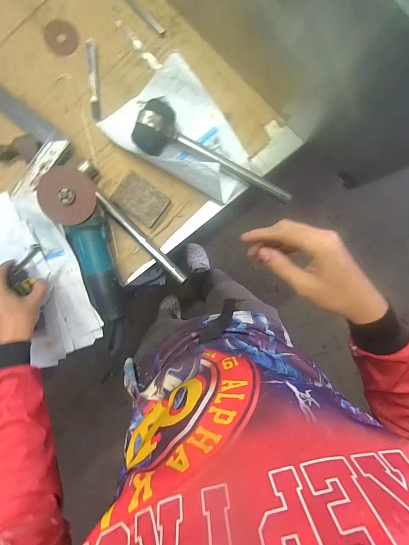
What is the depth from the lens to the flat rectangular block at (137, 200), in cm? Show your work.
Opposite edges: (119, 184), (161, 215)
Physical span across the view ~ 10.7 cm
Span in pixels = sqrt((161 - 119)**2 + (215 - 184)**2) = 52 px
Focal length ~ 260 px
Depth = focal length * physical span / span in pixels = 260 * 10.7 / 52 = 53.5 cm
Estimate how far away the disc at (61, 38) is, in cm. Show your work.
Opposite edges: (61, 19), (61, 57)
Physical span across the view ~ 7.3 cm
Span in pixels = 57 - 19 = 38 px
Depth = focal length * physical span / span in pixels = 260 * 7.3 / 38 = 49.9 cm
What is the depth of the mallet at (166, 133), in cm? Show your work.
Opposite edges: (150, 100), (286, 202)
Physical span across the view ~ 34.9 cm
Span in pixels = sqrt((286 - 150)**2 + (202 - 100)**2) = 170 px
Depth = focal length * physical span / span in pixels = 260 * 34.9 / 170 = 53.4 cm
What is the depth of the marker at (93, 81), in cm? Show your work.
Opposite edges: (90, 39), (97, 122)
Physical span across the view ~ 16.2 cm
Span in pixels = sqrt((97 - 90)**2 + (122 - 39)**2) = 83 px
Depth = focal length * physical span / span in pixels = 260 * 16.2 / 83 = 50.7 cm
